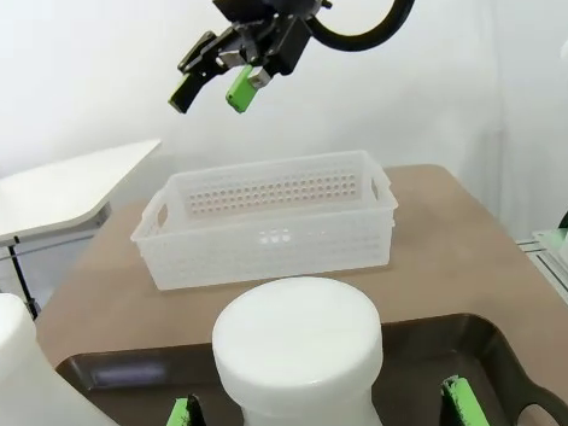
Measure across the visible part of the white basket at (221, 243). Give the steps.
Physical size ≈ 28.4 cm
Edges: (131, 235), (396, 205)
Apparent size = sqrt((396 - 131)^2 + (235 - 205)^2) = 267 px
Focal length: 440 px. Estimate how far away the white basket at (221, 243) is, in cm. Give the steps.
Distance from the camera = focal length * physical size / apparent size = 440 * 28.4 / 267 = 46.8 cm
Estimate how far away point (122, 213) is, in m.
0.70
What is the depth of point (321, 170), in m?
0.62
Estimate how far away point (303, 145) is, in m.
1.31
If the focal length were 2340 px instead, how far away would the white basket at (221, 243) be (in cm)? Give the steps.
Distance from the camera = focal length * physical size / apparent size = 2340 * 28.4 / 267 = 248.9 cm
